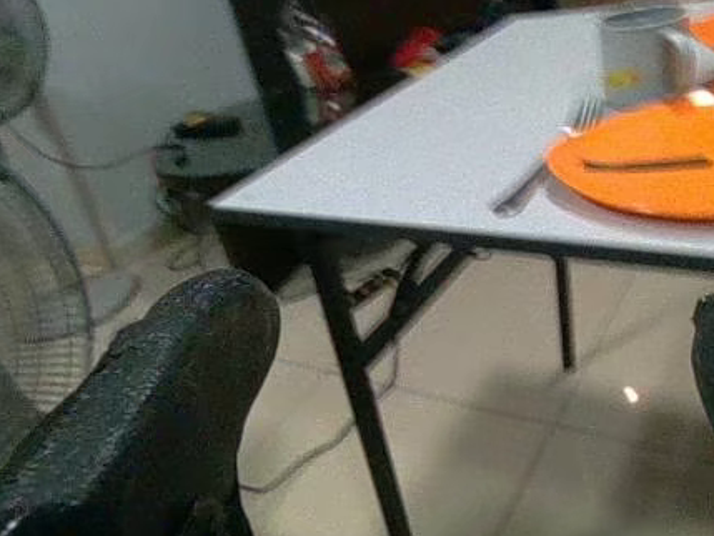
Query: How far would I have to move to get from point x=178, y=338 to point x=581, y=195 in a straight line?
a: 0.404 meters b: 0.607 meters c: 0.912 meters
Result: a
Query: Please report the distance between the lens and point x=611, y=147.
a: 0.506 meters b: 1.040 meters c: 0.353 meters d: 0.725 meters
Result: a
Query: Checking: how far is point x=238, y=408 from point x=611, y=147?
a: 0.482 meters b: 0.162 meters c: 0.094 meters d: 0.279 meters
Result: a
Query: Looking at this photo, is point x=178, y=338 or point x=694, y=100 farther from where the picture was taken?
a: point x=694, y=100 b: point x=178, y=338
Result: a
